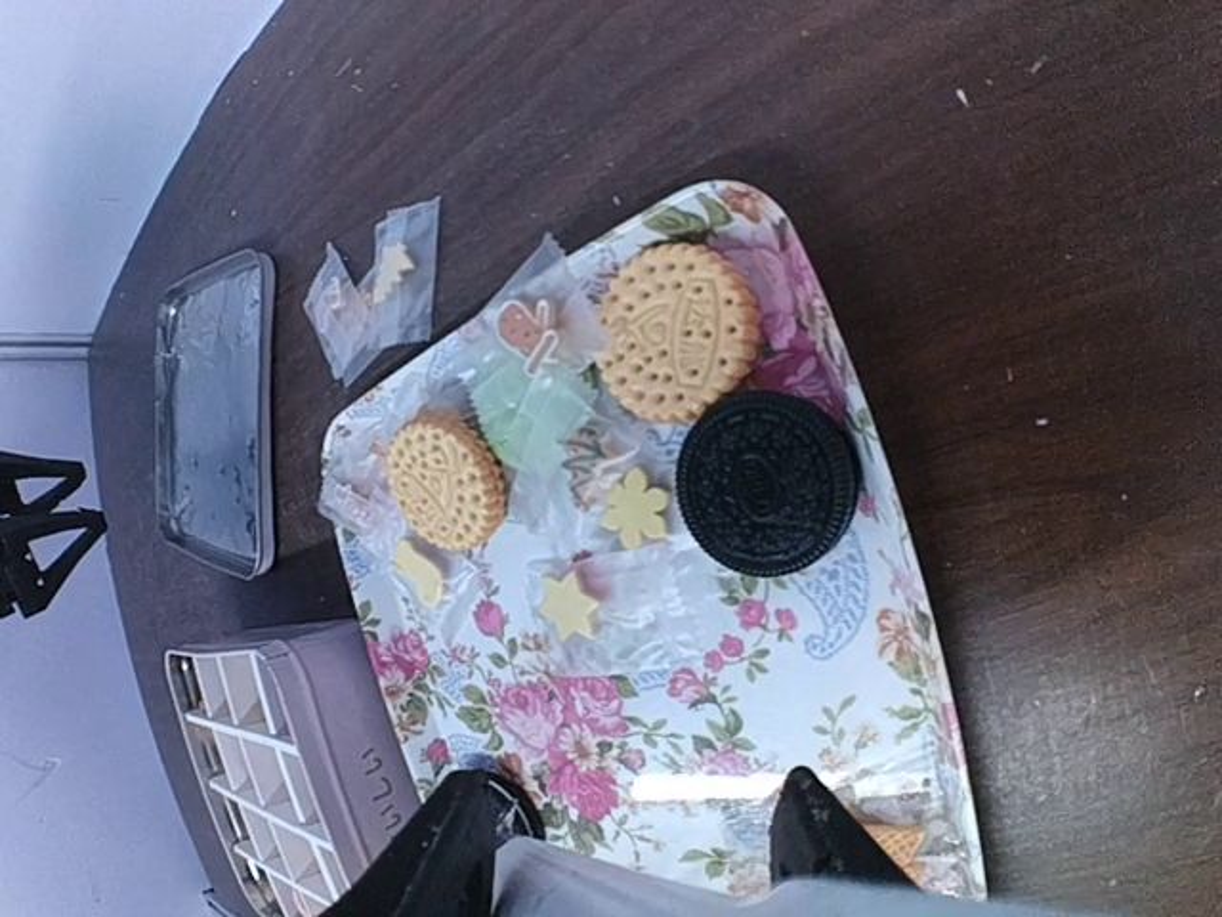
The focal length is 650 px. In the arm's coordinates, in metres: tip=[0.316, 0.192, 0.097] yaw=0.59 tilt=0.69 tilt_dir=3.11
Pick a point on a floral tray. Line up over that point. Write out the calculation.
Floral tray: pixel (821, 673)
Spot straight below the gripper: (808, 648)
Gap right in the picture: about 0.004 m
Gap up in the picture: about -0.006 m
Picture right, in the arm's axes = (cos(yaw), sin(yaw)) = (cos(0.59), sin(0.59)) = (0.831, 0.556)
Picture up, in the arm's axes = (-sin(yaw), cos(yaw)) = (-0.556, 0.831)
Move = gap right * picture right + gap up * picture up = 0.004 * (0.831, 0.556) + (-0.006) * (-0.556, 0.831) = (0.007, -0.003) m
New position = tip + move = (0.316, 0.192) + (0.007, -0.003) = (0.323, 0.189) m
Distance to move = sqrt(0.007^2 + (-0.003)^2) = 0.008 m
Lined up already (within 0.02 m)? 0.008 < 0.02, so yes
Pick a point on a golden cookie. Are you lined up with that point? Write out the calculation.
Golden cookie: pixel (680, 314)
Spot straight below the gripper: (808, 648)
Gap right in the picture: about -0.030 m
Gap up in the picture: about 0.088 m
Picture right, in the arm's axes = (cos(yaw), sin(yaw)) = (cos(0.59), sin(0.59)) = (0.831, 0.556)
Picture up, in the arm's axes = (-sin(yaw), cos(yaw)) = (-0.556, 0.831)
Move = gap right * picture right + gap up * picture up = -0.030 * (0.831, 0.556) + 0.088 * (-0.556, 0.831) = (-0.074, 0.056) m
New position = tip + move = (0.316, 0.192) + (-0.074, 0.056) = (0.242, 0.248) m
Distance to move = sqrt((-0.074)^2 + 0.056^2) = 0.093 m
Lined up (within 0.02 m)? 0.093 >= 0.02, so no
